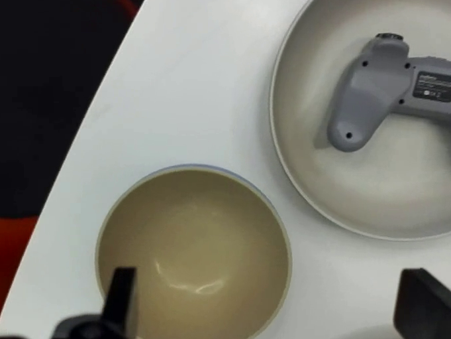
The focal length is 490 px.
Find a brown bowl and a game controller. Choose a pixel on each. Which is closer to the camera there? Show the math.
Brown bowl: pixel (209, 243), depth ≈ 43.3 cm
Game controller: pixel (430, 99), depth ≈ 37.9 cm
Depths: 37.9 < 43.3
Closer: game controller
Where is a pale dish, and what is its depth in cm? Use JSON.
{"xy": [414, 193], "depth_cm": 42.2}
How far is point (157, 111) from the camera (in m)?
0.437
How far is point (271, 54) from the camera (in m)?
0.416
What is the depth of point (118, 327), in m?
0.124
